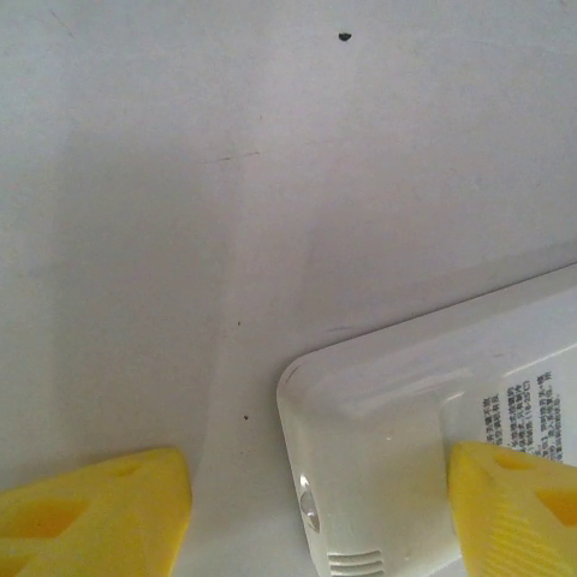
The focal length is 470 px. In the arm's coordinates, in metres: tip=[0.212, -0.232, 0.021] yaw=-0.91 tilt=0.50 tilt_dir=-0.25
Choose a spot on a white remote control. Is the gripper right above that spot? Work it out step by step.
White remote control: pixel (426, 385)
Spot straight below the gripper: (313, 463)
Gap right in the picture ≈ 0.017 m
Gap up in the picture ≈ 0.019 m
Picture right, in the arm's axes = (cos(yaw), sin(yaw)) = (cos(-0.91), sin(-0.91)) = (0.614, -0.790)
Picture up, in the arm's axes = (-sin(yaw), cos(yaw)) = (0.790, 0.614)
Move = gap right * picture right + gap up * picture up = 0.017 * (0.614, -0.790) + 0.019 * (0.790, 0.614) = (0.025, -0.002) m
Target = tip + move = (0.212, -0.232) + (0.025, -0.002) = (0.237, -0.234) m
Distance to move = sqrt(0.025^2 + (-0.002)^2) = 0.025 m
Lined up (within 0.02 m)? 0.025 >= 0.02, so no
